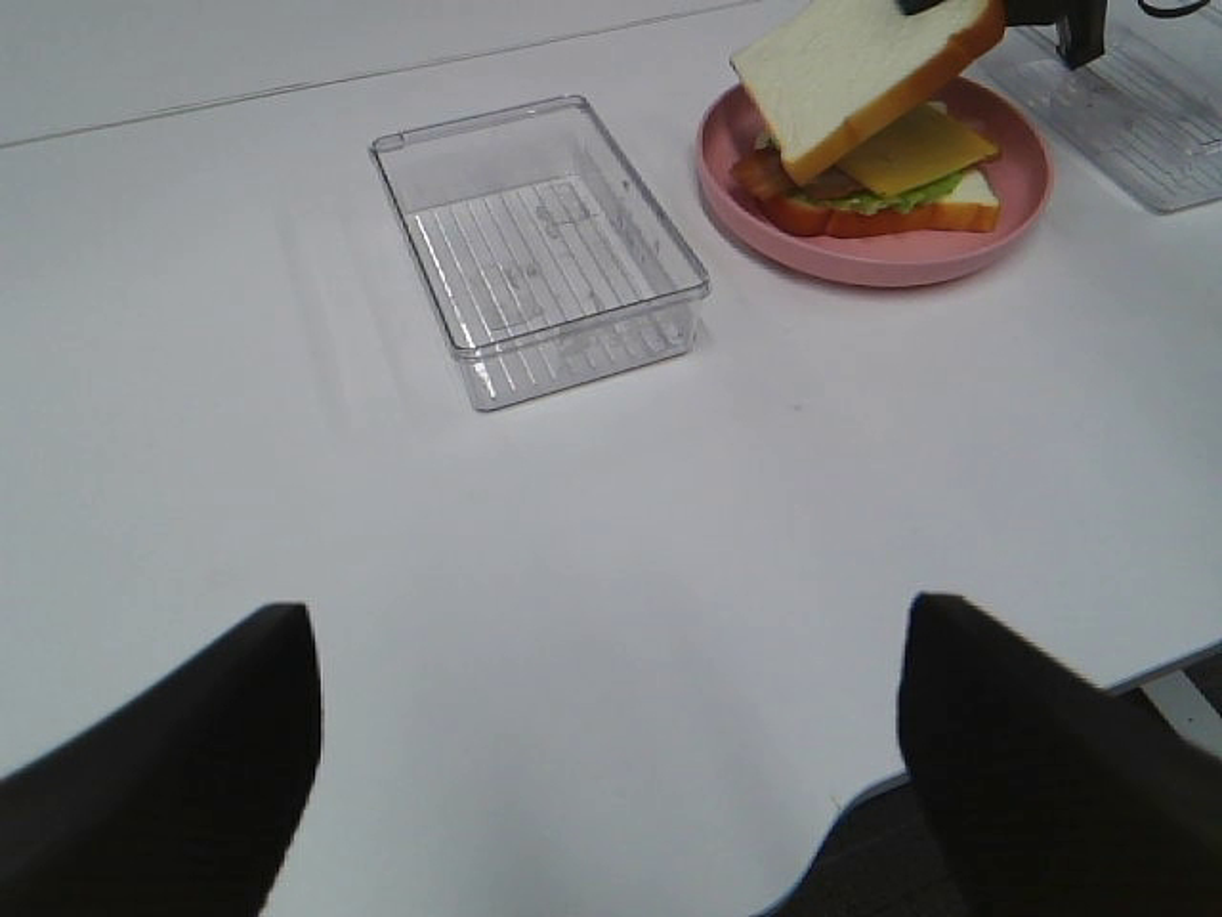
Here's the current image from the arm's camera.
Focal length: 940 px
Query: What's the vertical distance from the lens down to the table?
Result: About 0.356 m
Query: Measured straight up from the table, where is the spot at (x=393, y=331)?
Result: About 0.000 m
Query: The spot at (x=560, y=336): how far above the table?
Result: About 0.041 m
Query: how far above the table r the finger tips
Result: About 0.244 m
